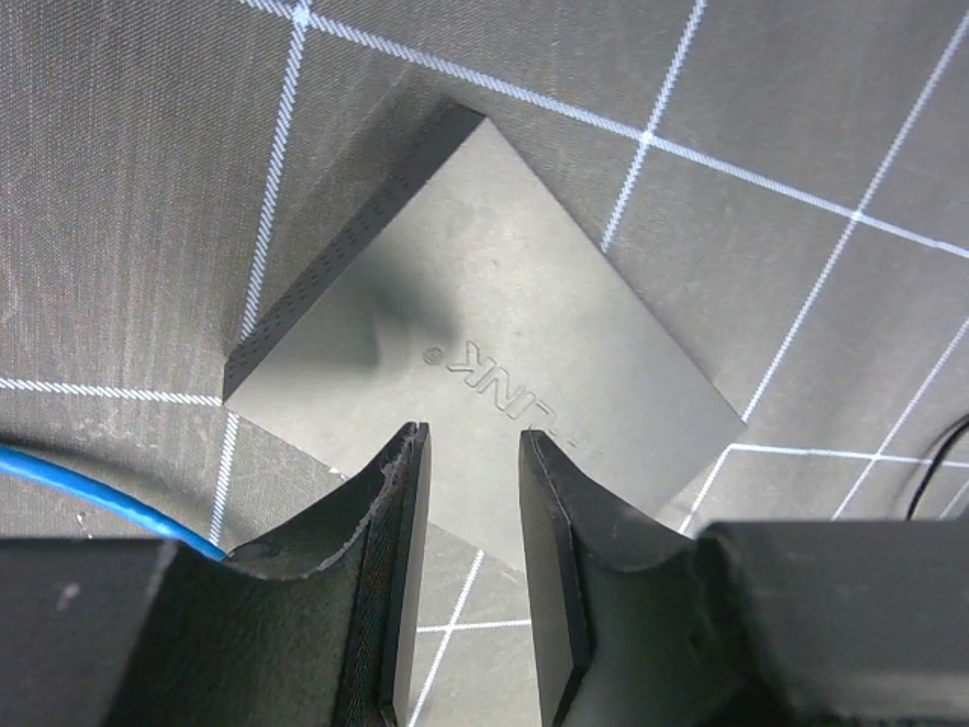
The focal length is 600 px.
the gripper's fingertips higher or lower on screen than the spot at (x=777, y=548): higher
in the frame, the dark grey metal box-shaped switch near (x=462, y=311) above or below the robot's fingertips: above
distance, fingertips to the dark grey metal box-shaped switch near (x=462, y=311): 3.7 centimetres
